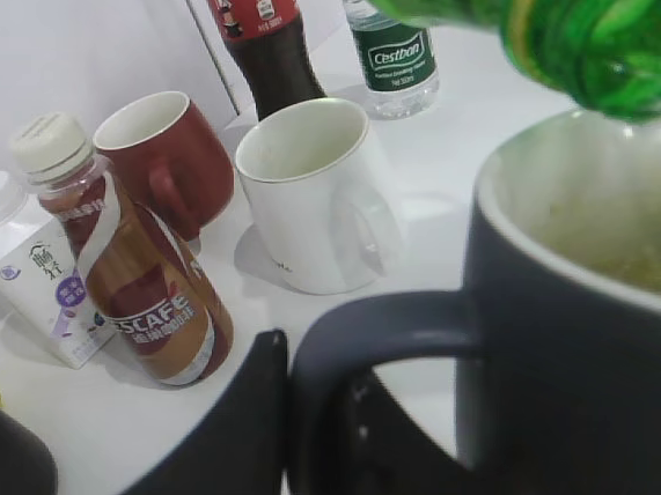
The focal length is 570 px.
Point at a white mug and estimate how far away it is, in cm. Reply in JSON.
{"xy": [320, 194], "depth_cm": 29.9}
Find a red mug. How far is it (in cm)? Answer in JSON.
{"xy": [169, 160], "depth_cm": 40.2}
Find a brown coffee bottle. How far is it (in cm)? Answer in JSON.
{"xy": [123, 258], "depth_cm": 27.6}
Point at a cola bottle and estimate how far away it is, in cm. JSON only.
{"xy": [269, 32], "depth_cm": 40.4}
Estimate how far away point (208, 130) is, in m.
0.44
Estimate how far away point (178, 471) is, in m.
0.07
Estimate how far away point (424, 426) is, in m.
0.26
